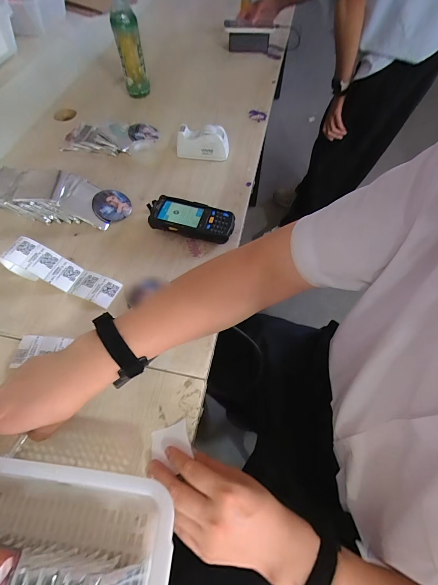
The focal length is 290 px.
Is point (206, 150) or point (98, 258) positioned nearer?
point (98, 258)

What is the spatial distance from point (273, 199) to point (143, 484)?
1.529 metres

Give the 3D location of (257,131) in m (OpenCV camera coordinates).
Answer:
(0.098, -0.411, 0.742)

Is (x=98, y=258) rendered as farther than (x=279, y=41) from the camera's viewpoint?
No

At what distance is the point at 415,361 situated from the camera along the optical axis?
291 mm

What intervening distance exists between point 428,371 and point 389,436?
0.357ft

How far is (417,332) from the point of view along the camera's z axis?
0.282 metres

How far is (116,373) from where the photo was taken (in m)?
0.319

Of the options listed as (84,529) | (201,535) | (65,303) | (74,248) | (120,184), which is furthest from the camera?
(120,184)

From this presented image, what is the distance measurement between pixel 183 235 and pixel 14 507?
446mm

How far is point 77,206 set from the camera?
1.845 feet

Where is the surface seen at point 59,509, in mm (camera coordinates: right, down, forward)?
(-187, 253, 339)

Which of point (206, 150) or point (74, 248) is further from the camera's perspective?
point (206, 150)

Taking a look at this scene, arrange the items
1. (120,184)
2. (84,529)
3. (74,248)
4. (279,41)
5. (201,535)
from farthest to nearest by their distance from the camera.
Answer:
(279,41)
(120,184)
(74,248)
(84,529)
(201,535)

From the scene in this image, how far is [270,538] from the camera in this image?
30.3 cm

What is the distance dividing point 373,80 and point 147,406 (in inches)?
44.31

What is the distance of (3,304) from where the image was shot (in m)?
0.491

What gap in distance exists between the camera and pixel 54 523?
0.331 metres

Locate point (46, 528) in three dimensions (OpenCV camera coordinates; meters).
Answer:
(-0.195, 0.267, 0.329)

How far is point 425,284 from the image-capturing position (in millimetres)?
263

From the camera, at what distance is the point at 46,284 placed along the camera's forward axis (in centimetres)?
49.7

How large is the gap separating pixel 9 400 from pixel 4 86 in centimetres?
112.7

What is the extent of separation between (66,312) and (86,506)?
273 mm
